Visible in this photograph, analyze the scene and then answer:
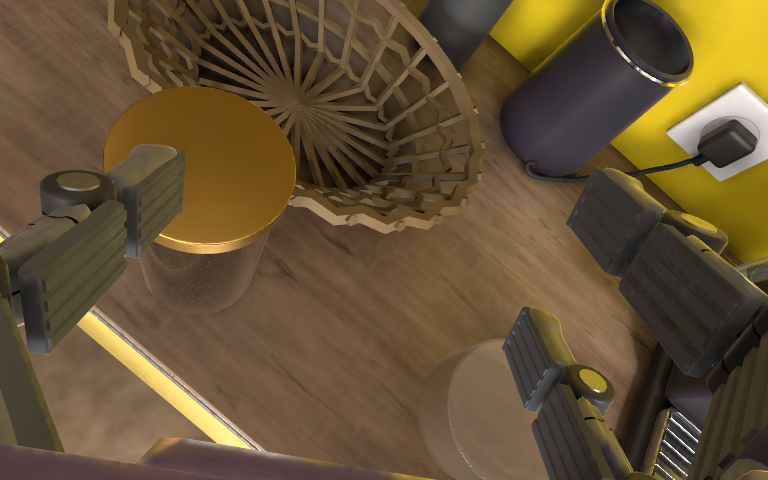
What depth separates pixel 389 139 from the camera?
44.7 centimetres

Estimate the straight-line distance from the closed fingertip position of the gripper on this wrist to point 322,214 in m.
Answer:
0.185

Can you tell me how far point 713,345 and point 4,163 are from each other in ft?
1.345

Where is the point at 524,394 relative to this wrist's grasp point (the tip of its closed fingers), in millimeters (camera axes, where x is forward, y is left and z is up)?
(5, -49, -52)

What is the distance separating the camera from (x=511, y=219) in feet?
1.553

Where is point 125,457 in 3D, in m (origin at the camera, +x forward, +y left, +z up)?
(1.018, 0.558, -0.470)

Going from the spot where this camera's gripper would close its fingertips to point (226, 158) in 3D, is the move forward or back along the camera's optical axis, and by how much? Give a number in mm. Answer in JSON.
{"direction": "forward", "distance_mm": 74}

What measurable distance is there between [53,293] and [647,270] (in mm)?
125

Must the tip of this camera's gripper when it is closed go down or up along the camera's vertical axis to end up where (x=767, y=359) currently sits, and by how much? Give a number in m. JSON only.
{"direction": "down", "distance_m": 0.020}

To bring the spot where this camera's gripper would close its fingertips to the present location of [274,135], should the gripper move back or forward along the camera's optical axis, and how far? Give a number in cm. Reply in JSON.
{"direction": "forward", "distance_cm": 8.7}

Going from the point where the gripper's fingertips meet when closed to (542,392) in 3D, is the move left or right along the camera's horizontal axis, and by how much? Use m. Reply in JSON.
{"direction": "right", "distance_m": 0.053}

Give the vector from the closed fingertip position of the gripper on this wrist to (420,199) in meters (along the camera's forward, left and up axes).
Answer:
(0.237, -0.033, 0.031)

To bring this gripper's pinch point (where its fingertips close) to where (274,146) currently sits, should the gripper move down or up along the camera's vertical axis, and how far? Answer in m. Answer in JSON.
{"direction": "up", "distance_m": 0.044}

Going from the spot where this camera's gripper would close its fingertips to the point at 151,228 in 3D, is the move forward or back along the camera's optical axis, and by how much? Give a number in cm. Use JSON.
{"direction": "back", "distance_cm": 2.0}

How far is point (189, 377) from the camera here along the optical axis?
31.9 cm

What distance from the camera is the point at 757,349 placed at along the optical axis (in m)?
0.082

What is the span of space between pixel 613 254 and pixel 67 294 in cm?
12.7

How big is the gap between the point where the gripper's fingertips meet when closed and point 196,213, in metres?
0.099

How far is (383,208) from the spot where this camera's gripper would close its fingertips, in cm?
22.1

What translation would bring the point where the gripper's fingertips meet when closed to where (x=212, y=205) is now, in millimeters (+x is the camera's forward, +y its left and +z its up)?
(63, 73, 13)
